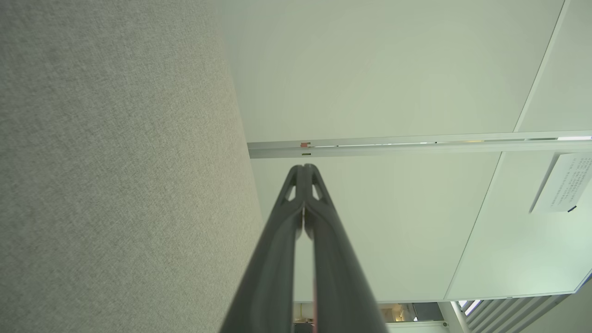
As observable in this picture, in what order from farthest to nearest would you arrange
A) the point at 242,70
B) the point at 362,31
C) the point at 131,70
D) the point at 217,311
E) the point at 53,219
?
1. the point at 242,70
2. the point at 362,31
3. the point at 217,311
4. the point at 131,70
5. the point at 53,219

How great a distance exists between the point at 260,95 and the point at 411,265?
107.2cm

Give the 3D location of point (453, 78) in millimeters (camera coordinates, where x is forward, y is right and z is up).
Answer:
(666, 476, 244)

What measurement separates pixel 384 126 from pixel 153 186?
722mm

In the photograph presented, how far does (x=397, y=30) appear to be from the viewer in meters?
0.618

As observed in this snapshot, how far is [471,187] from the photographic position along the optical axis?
0.844 m

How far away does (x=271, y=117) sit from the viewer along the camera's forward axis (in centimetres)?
78.4

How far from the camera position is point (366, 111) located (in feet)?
2.454

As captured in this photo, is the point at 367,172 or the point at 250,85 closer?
the point at 250,85

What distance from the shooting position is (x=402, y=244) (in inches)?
40.41

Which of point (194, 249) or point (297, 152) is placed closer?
point (194, 249)

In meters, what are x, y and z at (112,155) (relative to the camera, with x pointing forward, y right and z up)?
(0.164, -0.137, 0.003)

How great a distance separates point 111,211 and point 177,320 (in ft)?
0.497

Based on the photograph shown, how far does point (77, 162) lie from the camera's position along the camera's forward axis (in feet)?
0.461

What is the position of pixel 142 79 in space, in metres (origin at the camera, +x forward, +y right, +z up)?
(0.193, -0.134, 0.070)

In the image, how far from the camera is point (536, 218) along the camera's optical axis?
875 millimetres

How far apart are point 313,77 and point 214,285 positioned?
0.611m

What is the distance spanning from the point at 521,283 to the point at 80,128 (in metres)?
1.712

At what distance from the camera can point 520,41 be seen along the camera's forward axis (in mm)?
593

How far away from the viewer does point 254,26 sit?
2.110ft

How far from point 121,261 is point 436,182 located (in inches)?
37.61

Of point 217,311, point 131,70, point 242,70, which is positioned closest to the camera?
point 131,70

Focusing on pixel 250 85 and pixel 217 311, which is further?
pixel 250 85
